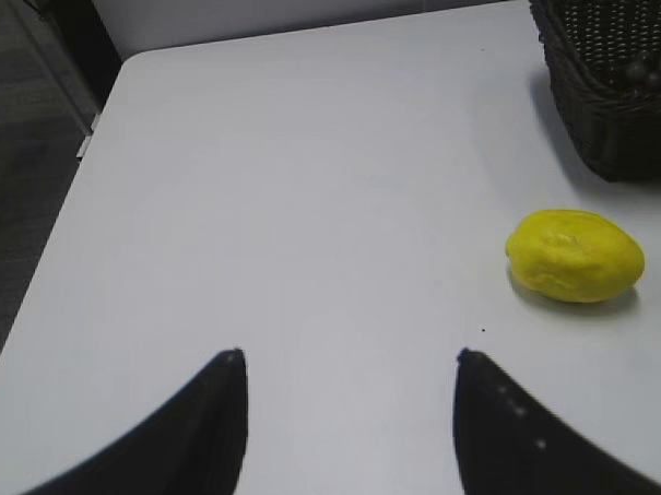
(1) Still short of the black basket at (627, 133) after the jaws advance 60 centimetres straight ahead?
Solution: no
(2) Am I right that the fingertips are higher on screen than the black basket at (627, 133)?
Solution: no
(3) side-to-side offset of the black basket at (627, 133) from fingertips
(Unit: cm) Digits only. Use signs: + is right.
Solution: +22.8
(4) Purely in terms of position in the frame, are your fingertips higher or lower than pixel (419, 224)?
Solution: lower
